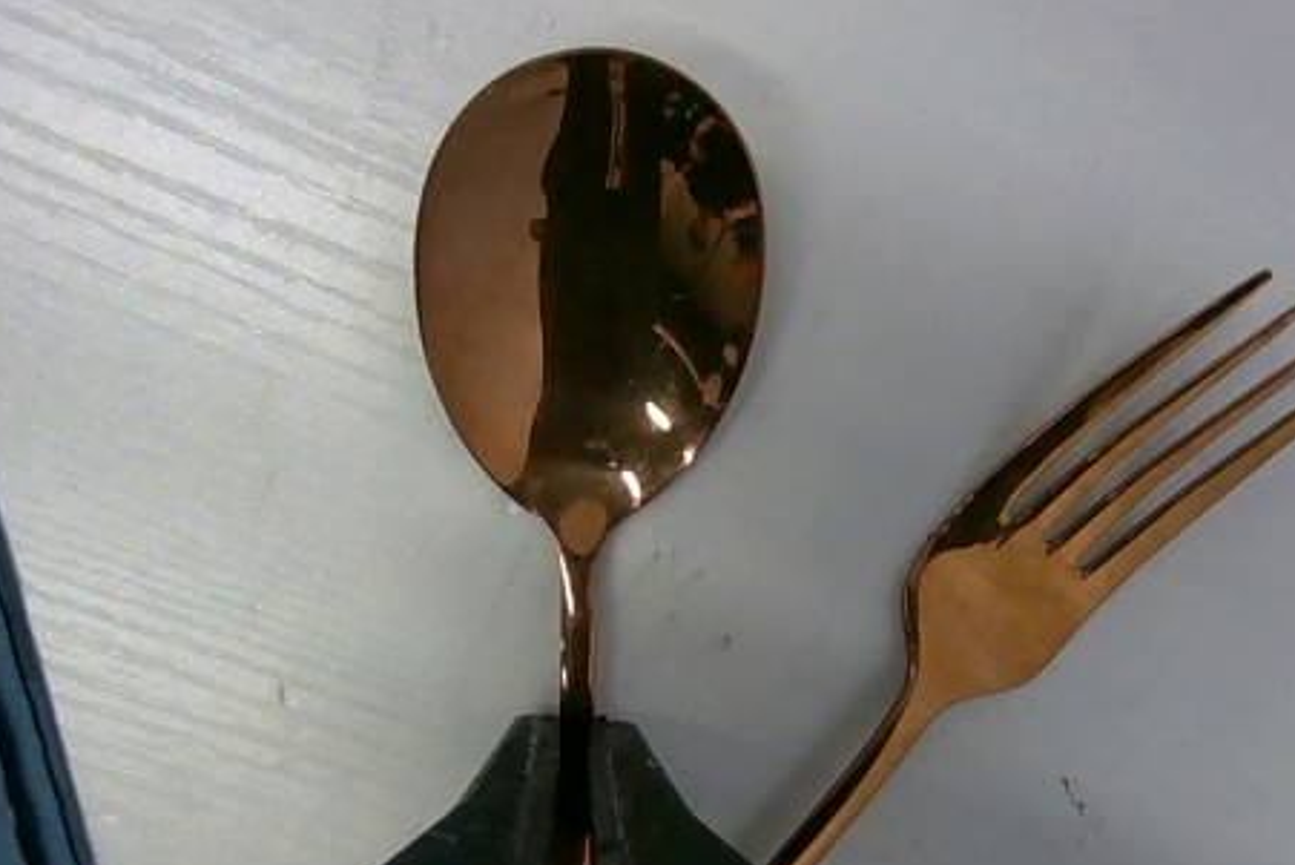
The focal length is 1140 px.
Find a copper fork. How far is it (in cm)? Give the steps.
Pixel: (1052, 535)
Edge pixels: (965, 501), (1078, 627)
Size in pixels = √((1078 − 965)² + (627 − 501)²) = 169 px
Actual size ≈ 2.3 cm
Distance from the camera = focal length × actual size ÷ size in pixels = 1140 × 2.3 ÷ 169 = 15.5 cm
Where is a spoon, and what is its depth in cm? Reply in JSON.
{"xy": [592, 211], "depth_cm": 12.6}
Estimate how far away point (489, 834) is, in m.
0.10
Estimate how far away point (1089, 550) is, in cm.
14.4
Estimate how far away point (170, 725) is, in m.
0.15
